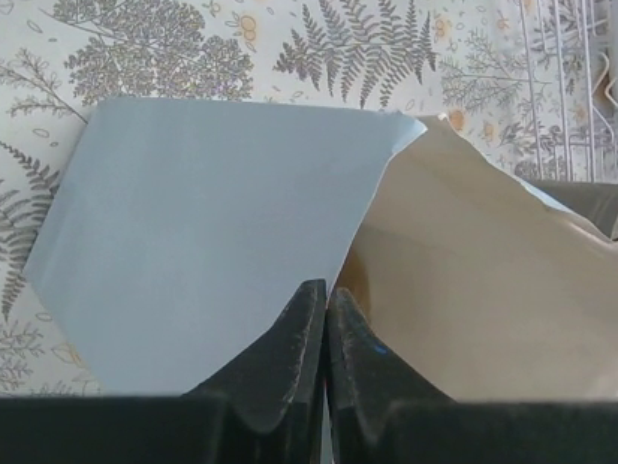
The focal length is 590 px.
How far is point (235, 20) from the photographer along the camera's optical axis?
39.8 cm

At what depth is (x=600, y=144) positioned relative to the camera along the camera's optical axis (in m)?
0.639

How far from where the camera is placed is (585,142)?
0.625 m

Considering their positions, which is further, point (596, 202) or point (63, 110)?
point (596, 202)

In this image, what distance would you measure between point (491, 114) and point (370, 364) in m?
0.495

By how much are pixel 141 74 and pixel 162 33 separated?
0.097 ft

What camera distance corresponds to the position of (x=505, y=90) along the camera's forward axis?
1.798ft

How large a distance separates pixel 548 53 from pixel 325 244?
20.06 inches

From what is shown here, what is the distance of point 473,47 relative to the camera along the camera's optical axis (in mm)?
519

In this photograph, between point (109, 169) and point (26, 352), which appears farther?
point (26, 352)

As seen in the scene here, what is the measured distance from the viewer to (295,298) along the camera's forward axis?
0.131m

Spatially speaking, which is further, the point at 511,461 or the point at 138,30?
the point at 138,30

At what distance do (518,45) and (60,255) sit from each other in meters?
0.451

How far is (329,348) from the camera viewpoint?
0.106 meters

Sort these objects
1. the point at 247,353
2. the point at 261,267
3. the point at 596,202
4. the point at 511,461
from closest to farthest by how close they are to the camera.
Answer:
1. the point at 511,461
2. the point at 247,353
3. the point at 261,267
4. the point at 596,202

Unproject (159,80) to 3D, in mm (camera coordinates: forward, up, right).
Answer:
(376, 97, -95)

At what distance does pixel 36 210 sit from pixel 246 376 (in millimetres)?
303

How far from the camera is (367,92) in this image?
463 mm

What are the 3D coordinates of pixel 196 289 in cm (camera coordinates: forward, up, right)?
(20.3, -2.0, -3.8)

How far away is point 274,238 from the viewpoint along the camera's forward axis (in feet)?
0.587

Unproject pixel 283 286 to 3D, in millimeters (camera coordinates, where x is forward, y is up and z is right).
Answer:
(170, -16, -7)

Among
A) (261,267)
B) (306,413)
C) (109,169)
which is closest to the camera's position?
(306,413)

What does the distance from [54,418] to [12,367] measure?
362 mm
